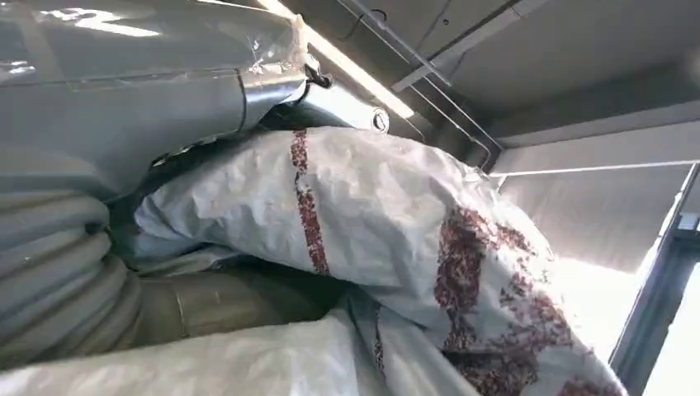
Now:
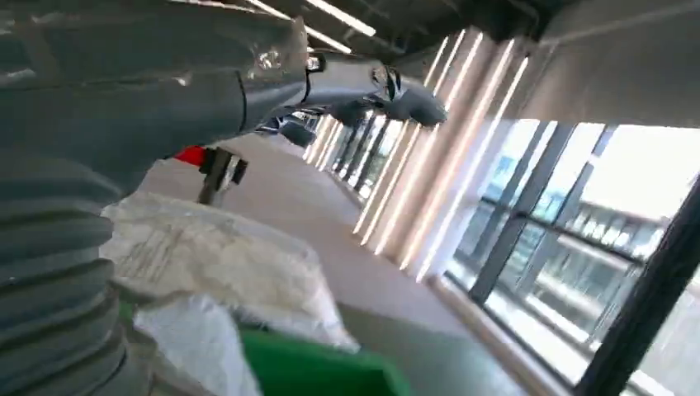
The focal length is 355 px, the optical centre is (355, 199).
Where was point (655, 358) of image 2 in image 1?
out of view
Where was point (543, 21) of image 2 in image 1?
[493, 158]
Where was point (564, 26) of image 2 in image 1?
[512, 164]
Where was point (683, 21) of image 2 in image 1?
[604, 177]
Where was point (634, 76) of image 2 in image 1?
[570, 216]
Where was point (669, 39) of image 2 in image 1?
[595, 189]
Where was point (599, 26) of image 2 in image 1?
[540, 169]
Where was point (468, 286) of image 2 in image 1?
out of view
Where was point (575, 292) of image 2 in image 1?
out of view
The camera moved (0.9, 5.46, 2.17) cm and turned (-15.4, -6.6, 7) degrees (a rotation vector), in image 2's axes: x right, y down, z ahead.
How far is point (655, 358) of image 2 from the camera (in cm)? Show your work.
Same point in image 1: out of view, so can't triangulate
Depth ≈ 184.4 cm
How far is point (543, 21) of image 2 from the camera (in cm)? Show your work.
Same point in image 1: (493, 158)
Lens distortion: small
With the camera's turn undone = (493, 158) rotated by (15.4, 6.6, -7) degrees = (543, 28)
Disparity in y = 28 - 21 = 7 px, too small to triangulate
Depth ≈ 292.3 cm
